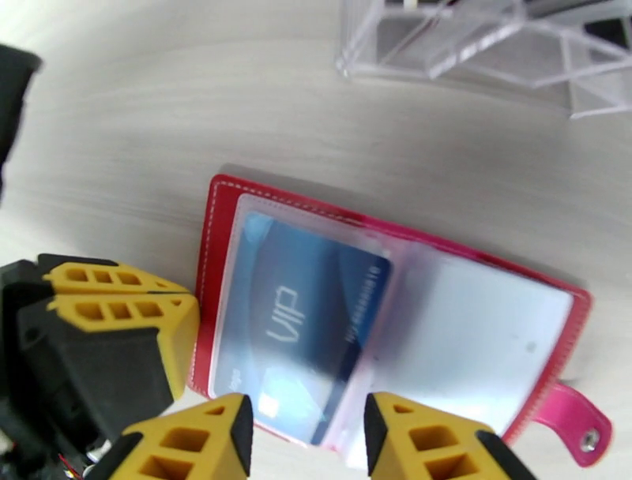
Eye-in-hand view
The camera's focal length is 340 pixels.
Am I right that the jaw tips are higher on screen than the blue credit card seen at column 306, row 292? No.
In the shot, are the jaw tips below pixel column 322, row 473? No.
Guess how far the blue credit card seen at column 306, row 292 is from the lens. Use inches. About 4.5 inches.
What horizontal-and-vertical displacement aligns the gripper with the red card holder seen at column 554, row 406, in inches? 4.1 inches to the right and 1.0 inches down to line up with the red card holder.
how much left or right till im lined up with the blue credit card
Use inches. Should be 0.2 inches to the left.
